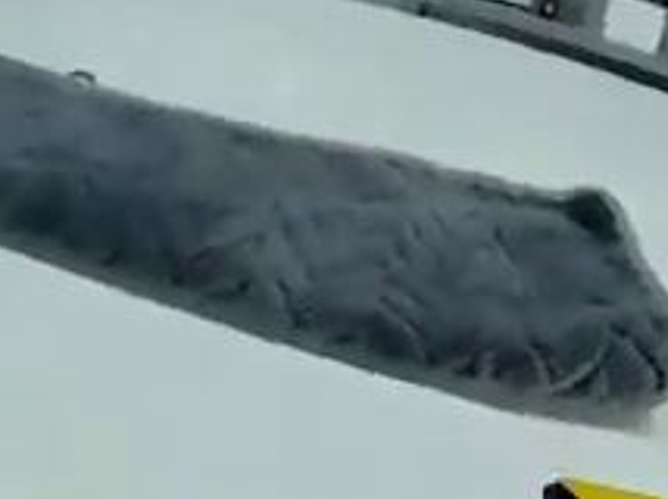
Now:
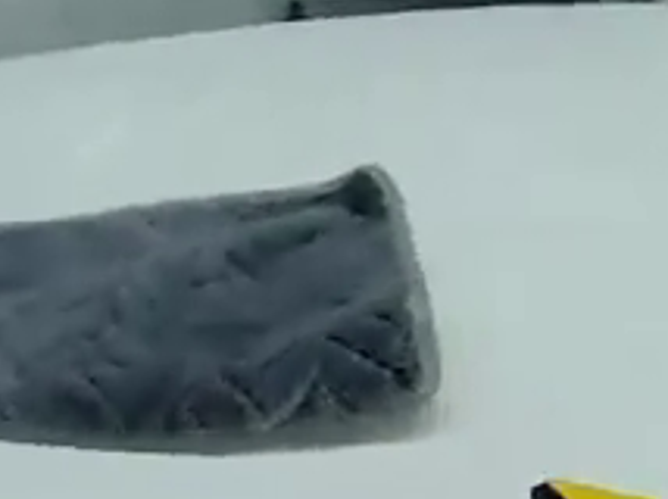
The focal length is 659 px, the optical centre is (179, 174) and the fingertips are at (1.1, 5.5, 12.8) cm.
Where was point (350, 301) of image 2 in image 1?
[610, 303]
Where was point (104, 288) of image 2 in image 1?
[389, 223]
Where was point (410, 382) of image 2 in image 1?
[662, 386]
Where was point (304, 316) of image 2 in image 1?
[568, 305]
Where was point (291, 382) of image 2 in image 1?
[579, 359]
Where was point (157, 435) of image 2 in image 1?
[447, 375]
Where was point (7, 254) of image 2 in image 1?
[254, 154]
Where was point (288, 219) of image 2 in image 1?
[526, 213]
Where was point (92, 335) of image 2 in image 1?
[382, 264]
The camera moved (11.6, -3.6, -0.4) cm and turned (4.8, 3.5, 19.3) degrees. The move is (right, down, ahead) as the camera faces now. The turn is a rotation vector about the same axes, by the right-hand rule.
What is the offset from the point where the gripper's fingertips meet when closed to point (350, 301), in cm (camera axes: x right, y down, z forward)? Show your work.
Same point in image 1: (610, 303)
Lens distortion: too large to triangulate
Depth ≈ 24.4 cm
Right of the camera ≈ 6.6 cm
Down from the camera ≈ 4.9 cm
From the fingertips = (right, down, depth) - fingertips = (6.6, 4.9, 24.4) - (1.1, 5.5, 12.8) = (5.5, -0.6, 11.6) cm
Between the fingers? no
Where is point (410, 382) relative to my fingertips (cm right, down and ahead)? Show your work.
Same point in image 1: (662, 386)
Lens distortion: too large to triangulate
Depth ≈ 20.2 cm
Right of the camera ≈ 7.7 cm
Down from the camera ≈ 6.9 cm
From the fingertips = (right, down, depth) - fingertips = (7.7, 6.9, 20.2) - (1.1, 5.5, 12.8) = (6.6, 1.4, 7.4) cm
Between the fingers? no
